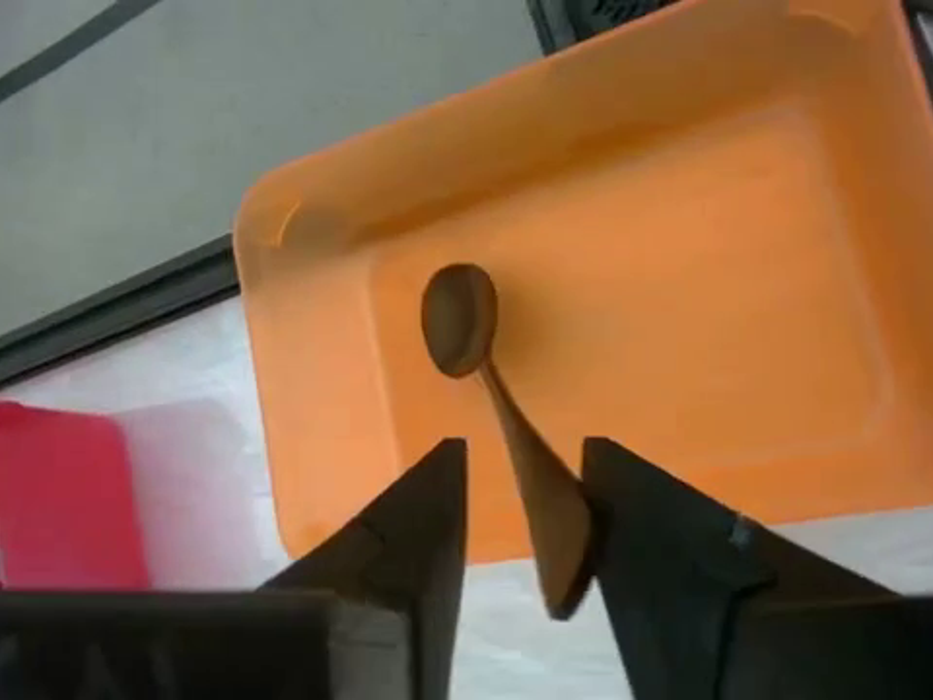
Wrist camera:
| the orange bin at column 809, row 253 lateral offset relative to the gripper | Right: 99 millimetres |
| the dark spoon horizontal side vs hand | Left |
| tool tip to the orange bin along axis | 99 millimetres |
| fingertip plane to the dark spoon | 112 millimetres |
| the orange bin up/down from approach axis (gripper frame) | Up: 16 millimetres |
